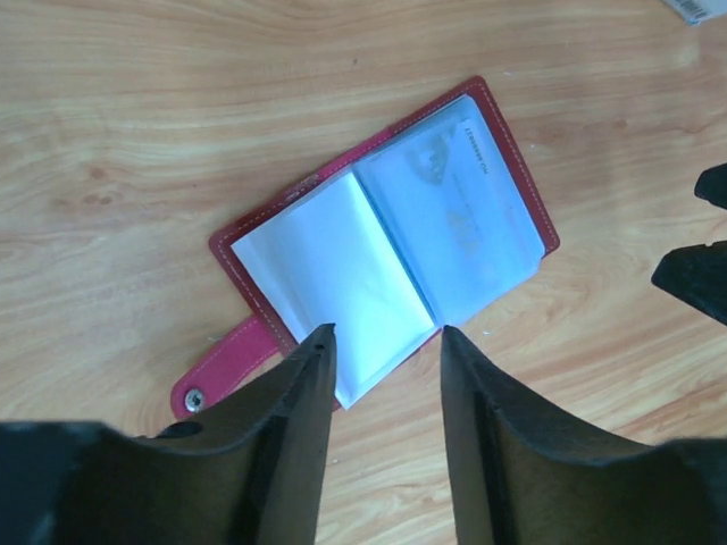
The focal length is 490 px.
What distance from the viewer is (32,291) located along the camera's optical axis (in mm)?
206

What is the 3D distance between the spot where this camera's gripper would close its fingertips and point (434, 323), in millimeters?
105

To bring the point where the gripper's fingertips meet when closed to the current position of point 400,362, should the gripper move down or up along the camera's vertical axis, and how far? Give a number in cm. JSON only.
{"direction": "down", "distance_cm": 2.6}

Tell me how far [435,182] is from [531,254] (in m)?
0.068

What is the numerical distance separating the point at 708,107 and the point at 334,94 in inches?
9.61

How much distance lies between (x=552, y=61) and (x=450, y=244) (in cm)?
11.8

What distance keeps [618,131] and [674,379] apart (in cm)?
17.4

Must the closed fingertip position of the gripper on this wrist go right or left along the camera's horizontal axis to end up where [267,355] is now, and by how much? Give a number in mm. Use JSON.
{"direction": "left", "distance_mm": 52}

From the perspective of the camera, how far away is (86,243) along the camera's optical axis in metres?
0.209

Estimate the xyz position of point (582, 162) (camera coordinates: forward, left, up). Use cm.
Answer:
(27.6, -12.6, 6.3)

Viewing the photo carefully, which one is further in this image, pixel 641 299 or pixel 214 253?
pixel 641 299

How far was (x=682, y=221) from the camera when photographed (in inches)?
12.02

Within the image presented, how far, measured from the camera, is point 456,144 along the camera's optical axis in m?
0.238

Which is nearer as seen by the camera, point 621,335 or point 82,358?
point 82,358

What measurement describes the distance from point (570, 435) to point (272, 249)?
0.163m

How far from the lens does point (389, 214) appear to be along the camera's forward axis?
0.235 m

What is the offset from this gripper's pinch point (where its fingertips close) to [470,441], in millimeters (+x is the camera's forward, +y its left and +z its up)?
(-53, -14, -15)

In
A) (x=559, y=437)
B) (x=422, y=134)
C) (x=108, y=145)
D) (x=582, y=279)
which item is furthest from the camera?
(x=582, y=279)

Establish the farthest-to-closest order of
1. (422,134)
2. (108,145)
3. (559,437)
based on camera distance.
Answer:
(422,134)
(108,145)
(559,437)

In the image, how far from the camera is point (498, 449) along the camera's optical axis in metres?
0.073

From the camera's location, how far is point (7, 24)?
192 mm

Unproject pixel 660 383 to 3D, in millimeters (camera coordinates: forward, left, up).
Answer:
(318, -201, -75)

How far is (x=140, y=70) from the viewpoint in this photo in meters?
0.207

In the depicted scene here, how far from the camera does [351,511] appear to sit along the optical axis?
262 millimetres

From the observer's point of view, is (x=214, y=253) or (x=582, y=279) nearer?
(x=214, y=253)

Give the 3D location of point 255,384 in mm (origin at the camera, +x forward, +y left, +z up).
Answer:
(97, 21, -22)

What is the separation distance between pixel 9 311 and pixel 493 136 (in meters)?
0.234
